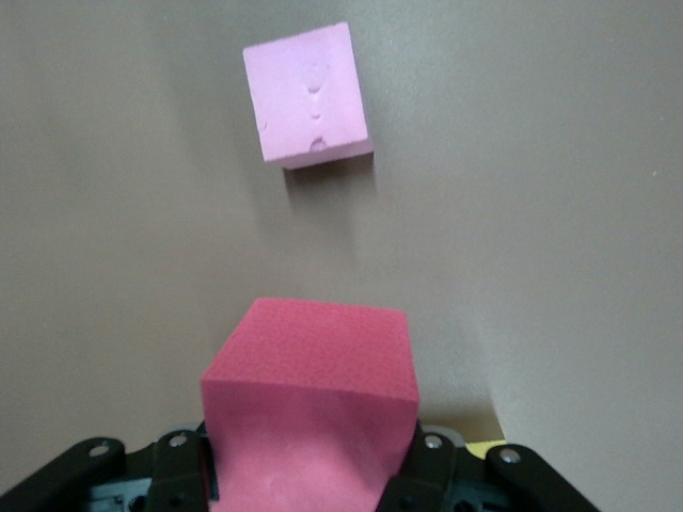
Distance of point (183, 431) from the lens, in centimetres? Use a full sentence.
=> In camera coordinates, point (183, 431) has a depth of 11.7 cm.
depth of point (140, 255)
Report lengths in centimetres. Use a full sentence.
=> The range from the camera to point (140, 255) is 31.3 cm.
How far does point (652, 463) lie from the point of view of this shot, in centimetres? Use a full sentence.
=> The camera sees point (652, 463) at a depth of 29.7 cm.
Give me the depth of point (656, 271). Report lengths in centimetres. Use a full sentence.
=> Looking through the camera, point (656, 271) is about 27.5 cm away.
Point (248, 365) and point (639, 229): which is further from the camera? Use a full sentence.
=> Of the two, point (248, 365) and point (639, 229), the farther is point (639, 229).
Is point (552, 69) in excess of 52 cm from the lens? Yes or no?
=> no
